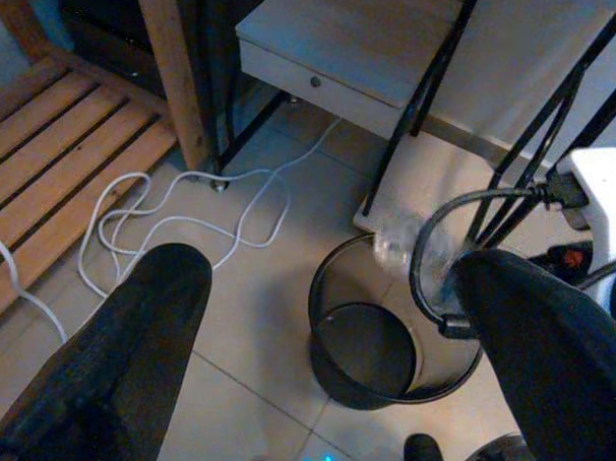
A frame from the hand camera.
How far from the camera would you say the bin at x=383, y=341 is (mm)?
It's roughly 796 mm from the lens.
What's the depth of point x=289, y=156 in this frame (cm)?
The depth is 99.5 cm.
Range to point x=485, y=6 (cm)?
The depth is 73.2 cm.
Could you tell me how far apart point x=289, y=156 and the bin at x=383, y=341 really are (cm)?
Roughly 47.9 cm.
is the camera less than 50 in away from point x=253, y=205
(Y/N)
Y.
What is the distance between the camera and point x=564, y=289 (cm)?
7.4 cm.
